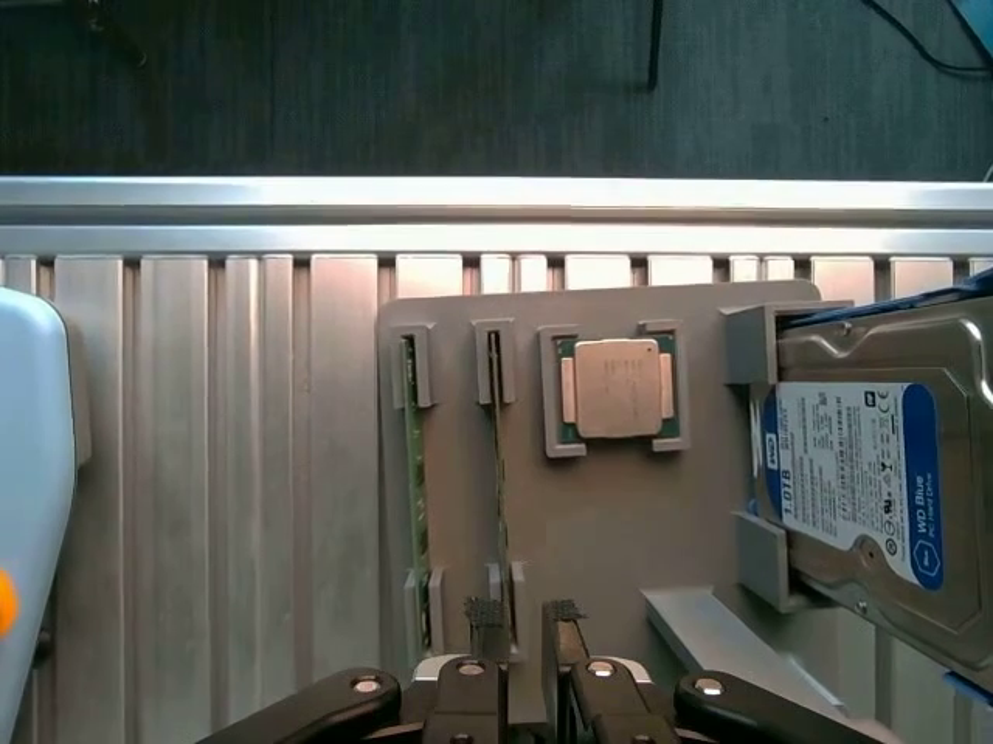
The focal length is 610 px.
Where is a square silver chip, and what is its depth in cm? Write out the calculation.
Location: (618, 371)
Edges: (616, 339), (620, 437)
Size in the image = sqrt((620 - 616)**2 + (437 - 339)**2) = 98 px
True size ~ 4.3 cm
Depth = focal length * true size / size in the image = 610 * 4.3 / 98 = 26.8 cm
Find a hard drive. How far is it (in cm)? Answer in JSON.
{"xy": [874, 427], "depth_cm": 19.2}
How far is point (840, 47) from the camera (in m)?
1.195
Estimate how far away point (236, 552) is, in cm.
28.7
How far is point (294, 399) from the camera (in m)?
0.289
